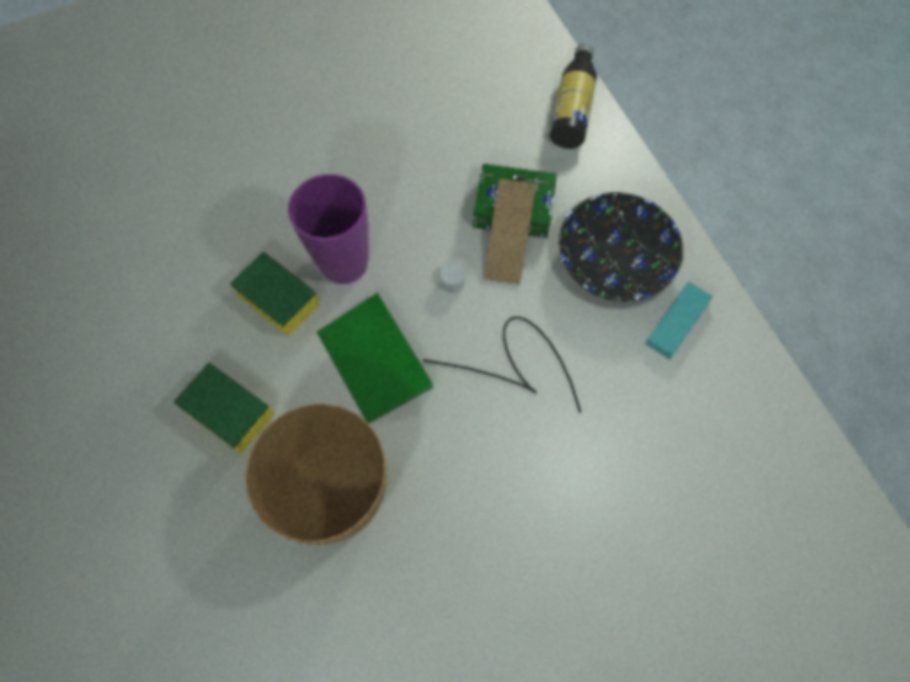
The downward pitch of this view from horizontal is 67°.
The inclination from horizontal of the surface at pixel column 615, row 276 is 1°.
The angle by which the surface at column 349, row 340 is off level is 12°.
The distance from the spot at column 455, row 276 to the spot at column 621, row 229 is 10.0 inches.
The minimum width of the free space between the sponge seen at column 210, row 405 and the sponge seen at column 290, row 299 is 3.6 inches.
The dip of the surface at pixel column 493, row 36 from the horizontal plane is 0°.
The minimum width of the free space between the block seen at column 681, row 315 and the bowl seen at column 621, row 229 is 1.0 inches.
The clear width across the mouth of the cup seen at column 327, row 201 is 3.6 inches.
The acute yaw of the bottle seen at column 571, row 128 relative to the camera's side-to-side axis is 78°.
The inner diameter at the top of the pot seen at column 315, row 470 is 5.9 inches.
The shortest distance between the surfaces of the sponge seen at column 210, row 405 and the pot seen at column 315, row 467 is 2.1 inches.
